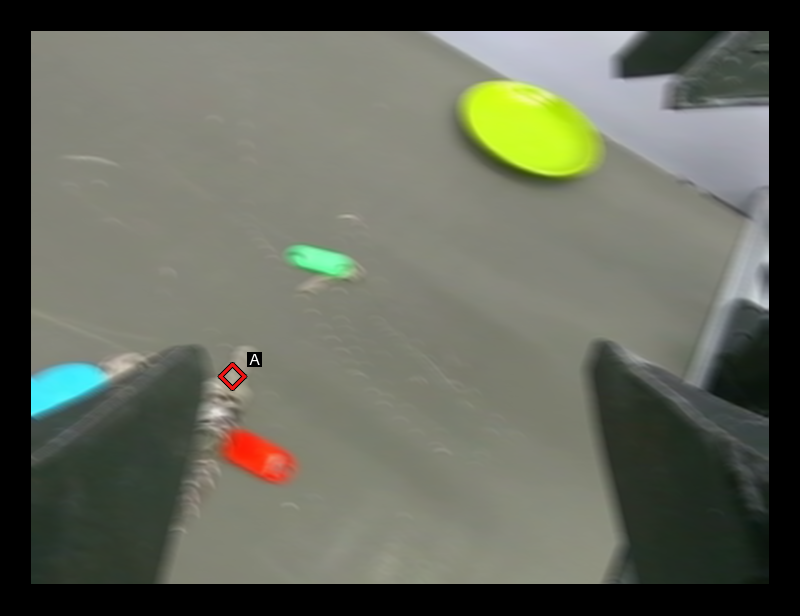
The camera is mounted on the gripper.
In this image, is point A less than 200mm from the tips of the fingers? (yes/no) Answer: No.
